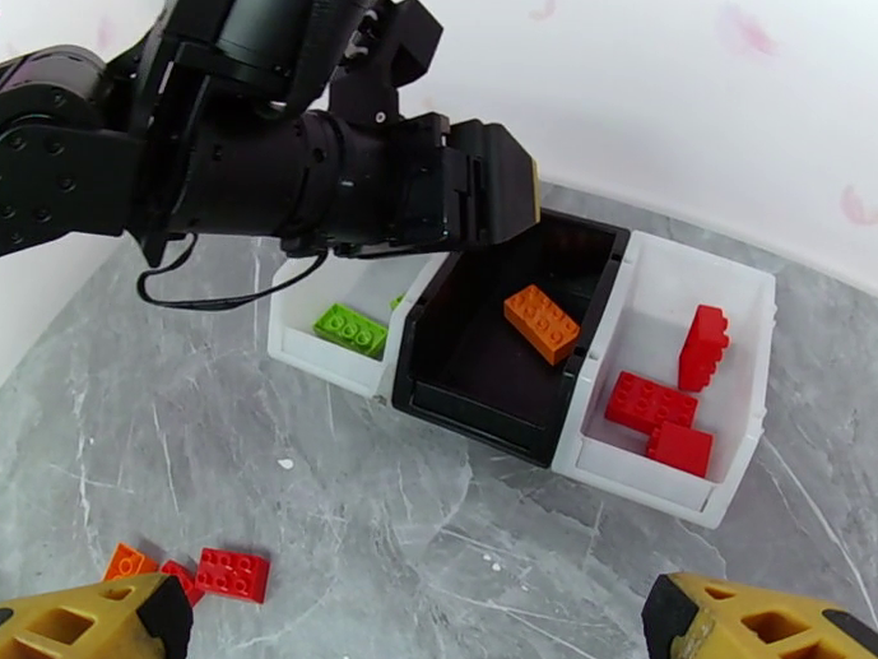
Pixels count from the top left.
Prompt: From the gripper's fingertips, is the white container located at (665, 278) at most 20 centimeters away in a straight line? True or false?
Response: false

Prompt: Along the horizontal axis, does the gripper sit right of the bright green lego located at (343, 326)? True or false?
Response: true

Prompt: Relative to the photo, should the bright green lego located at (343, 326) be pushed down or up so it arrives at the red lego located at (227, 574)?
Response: down

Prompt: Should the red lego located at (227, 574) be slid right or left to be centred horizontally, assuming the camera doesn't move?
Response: right

